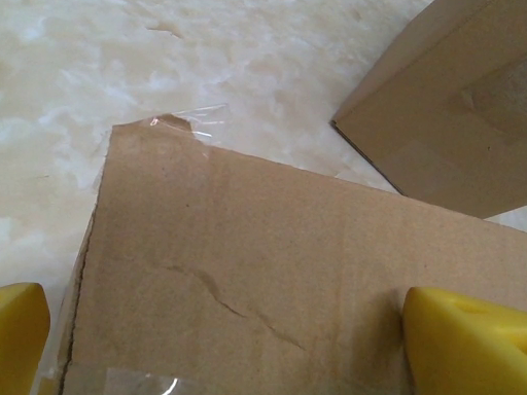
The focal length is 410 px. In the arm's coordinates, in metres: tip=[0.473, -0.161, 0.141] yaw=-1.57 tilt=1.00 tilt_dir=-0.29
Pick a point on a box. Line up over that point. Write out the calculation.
Box: pixel (452, 114)
Going straight down, the gripper lands at: (224, 306)
Offset right in the image ≈ 0.194 m
Offset up in the image ≈ 0.141 m
Image right, in the arm's axes = (cos(yaw), sin(yaw)) = (cos(-1.57), sin(-1.57)) = (0.001, -1.000)
Image up, in the arm's axes = (-sin(yaw), cos(yaw)) = (1.000, 0.001)
Move = offset right * image right + offset up * image up = 0.194 * (0.001, -1.000) + 0.141 * (1.000, 0.001) = (0.141, -0.194) m
Goal = tip + move = (0.473, -0.161) + (0.141, -0.194) = (0.614, -0.355) m
Distance to move = sqrt(0.141^2 + (-0.194)^2) = 0.240 m
Lined up before the move (within 0.02 m)? 0.240 >= 0.02, so no
